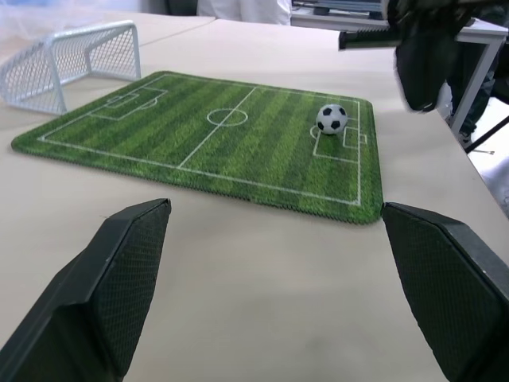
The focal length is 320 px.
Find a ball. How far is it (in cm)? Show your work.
Location: (332, 119)
Endpoints: (316, 118), (347, 118)
Size in pixels = 347 − 316 = 31 px
Physical size ≈ 2.4 cm
Distance = focal length × physical size / size in pixels = 320 × 2.4 / 31 = 24.8 cm
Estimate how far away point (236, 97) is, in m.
0.296
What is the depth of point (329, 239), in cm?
14.7
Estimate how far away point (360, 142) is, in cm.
22.9
